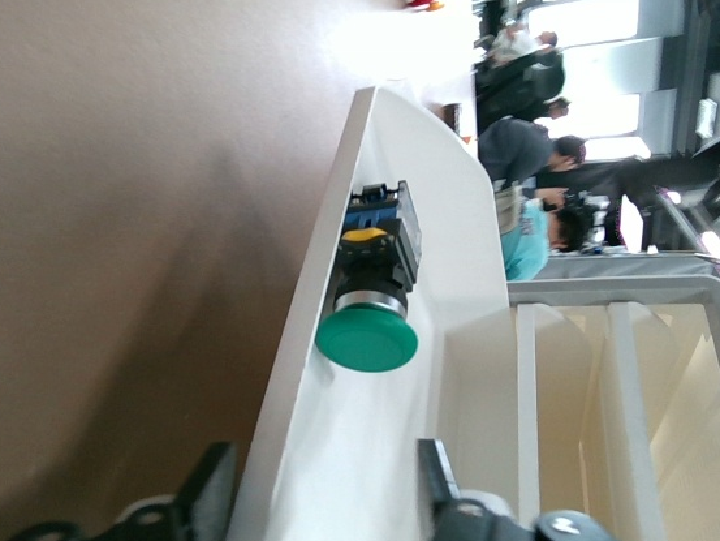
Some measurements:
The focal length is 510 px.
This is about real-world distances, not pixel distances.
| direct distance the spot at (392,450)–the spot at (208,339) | 4.4 inches. |
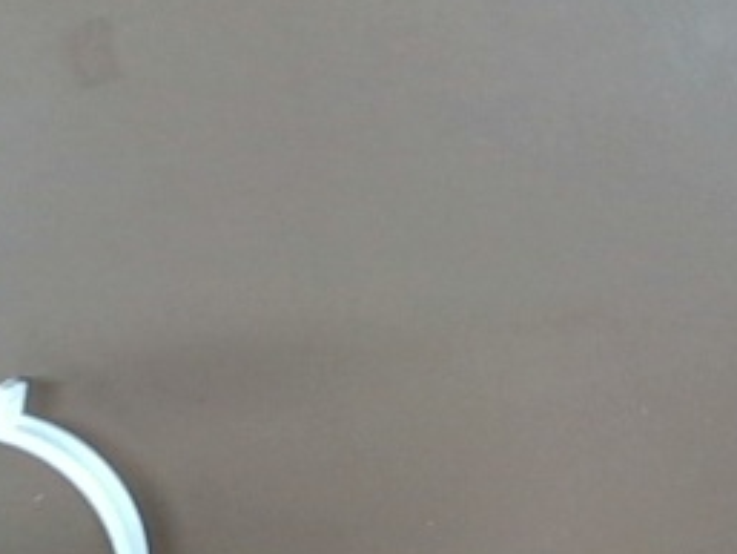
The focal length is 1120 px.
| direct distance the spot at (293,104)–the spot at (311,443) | 6.5 inches. |
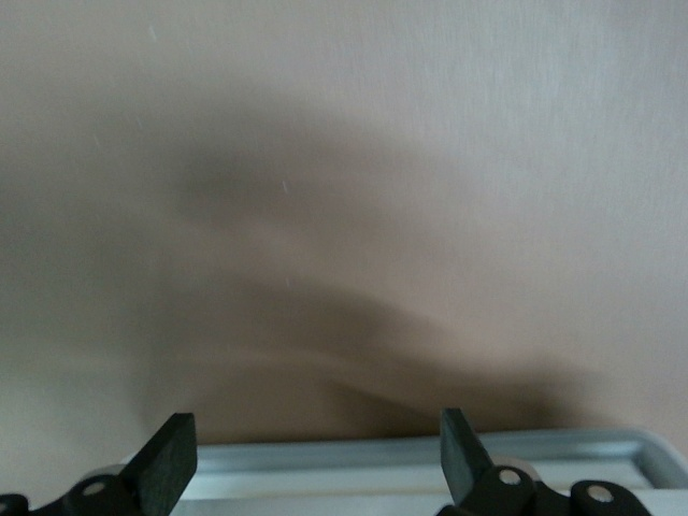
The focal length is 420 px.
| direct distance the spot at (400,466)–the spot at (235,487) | 3.4 inches. |
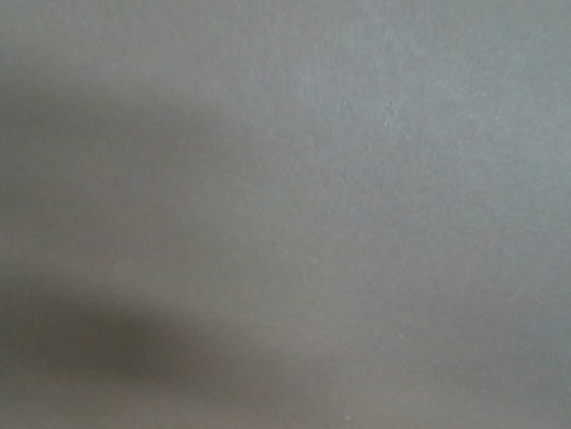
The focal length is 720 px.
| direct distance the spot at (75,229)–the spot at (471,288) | 5.4 inches. |
